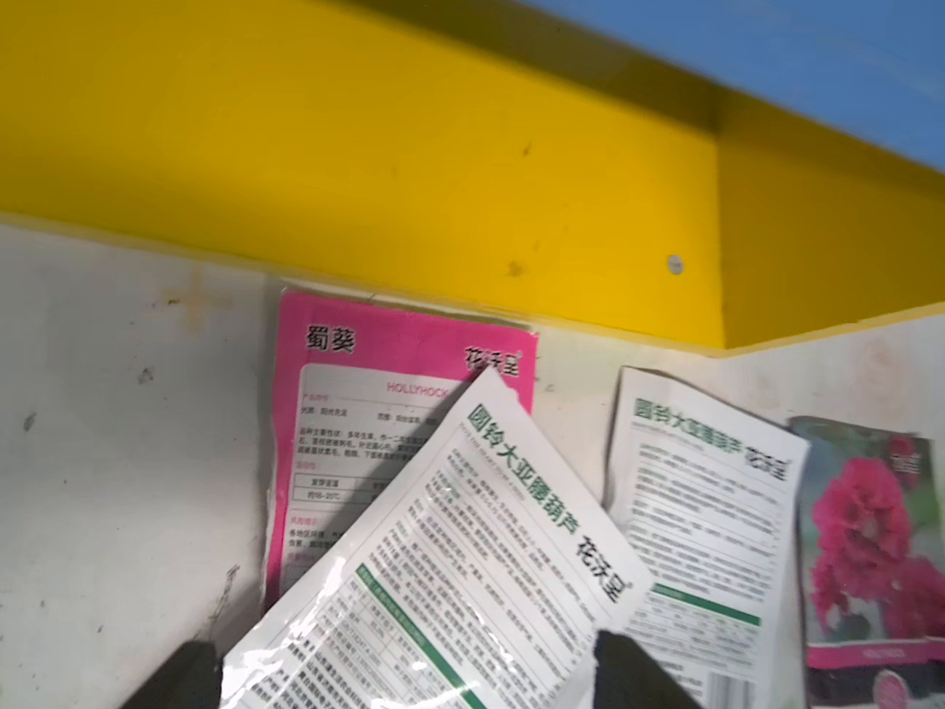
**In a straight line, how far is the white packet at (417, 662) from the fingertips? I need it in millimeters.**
It measures 100 millimeters.

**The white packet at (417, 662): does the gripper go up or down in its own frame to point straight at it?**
Shift down.

